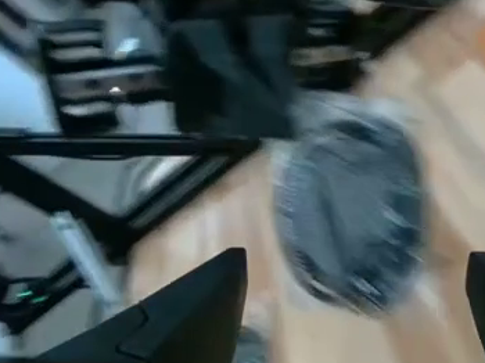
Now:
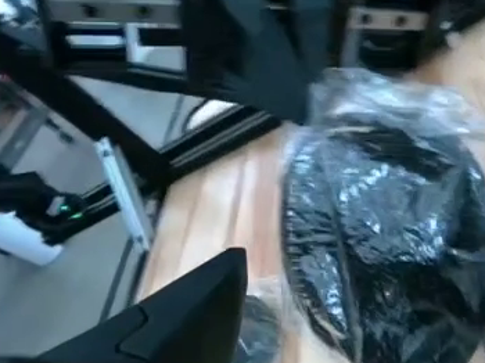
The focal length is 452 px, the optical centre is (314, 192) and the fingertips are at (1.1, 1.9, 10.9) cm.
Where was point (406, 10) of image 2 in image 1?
[333, 46]
